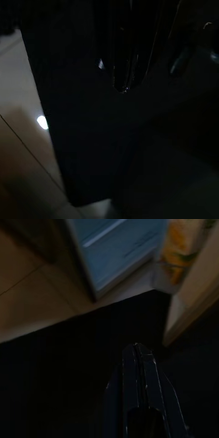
- camera depth of the spot at column 113, row 386 (millimeters): 78
- camera depth of the spot at column 112, row 289 (millimeters): 757
- camera depth of the spot at column 56, row 278 (millimeters): 826
